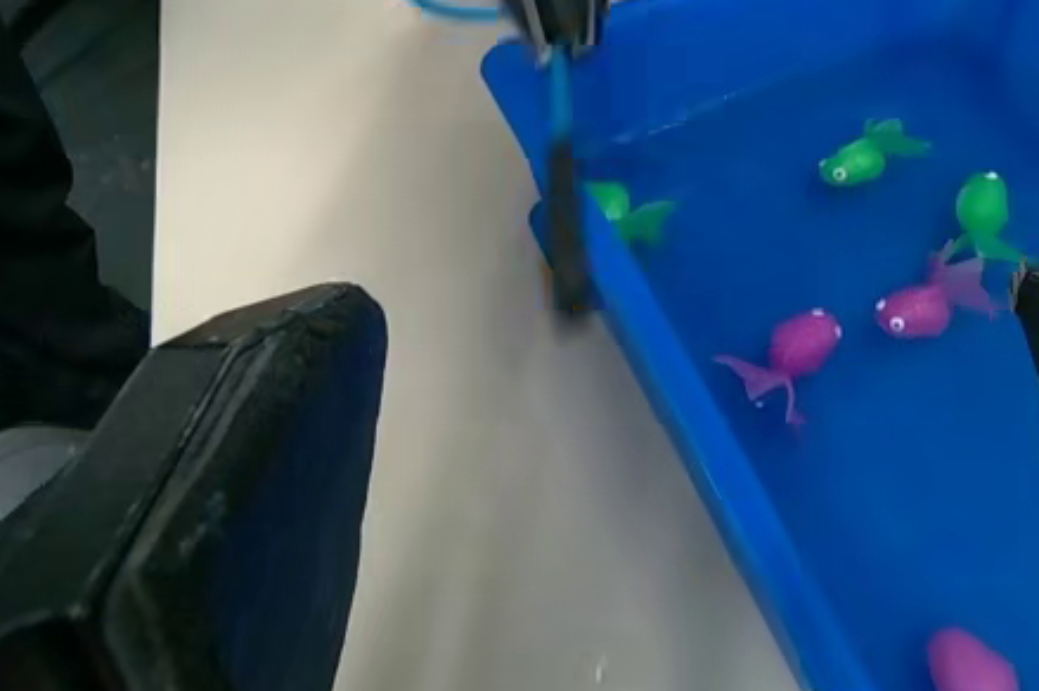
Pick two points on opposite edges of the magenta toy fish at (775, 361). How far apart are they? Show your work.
Physical span ≈ 2.9 cm
Endpoints: (752, 398), (805, 314)
Span in the image = √((805 − 752)² + (398 − 314)²) = 99 px
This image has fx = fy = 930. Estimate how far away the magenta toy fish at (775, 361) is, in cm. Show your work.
Depth = focal length × physical span ÷ span in the image = 930 × 2.9 ÷ 99 = 27.2 cm
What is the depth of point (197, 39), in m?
0.44
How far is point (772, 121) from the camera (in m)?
0.34
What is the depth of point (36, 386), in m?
0.84
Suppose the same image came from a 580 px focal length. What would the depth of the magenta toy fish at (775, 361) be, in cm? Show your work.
Depth = focal length × physical span ÷ span in the image = 580 × 2.9 ÷ 99 = 17.0 cm
